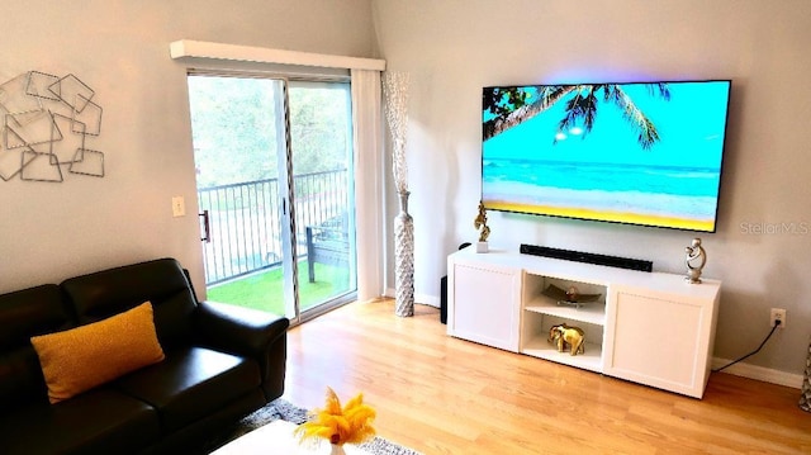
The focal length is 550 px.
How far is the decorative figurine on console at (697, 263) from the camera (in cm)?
319.7
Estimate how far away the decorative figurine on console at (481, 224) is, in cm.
395.7
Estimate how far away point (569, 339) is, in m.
3.57
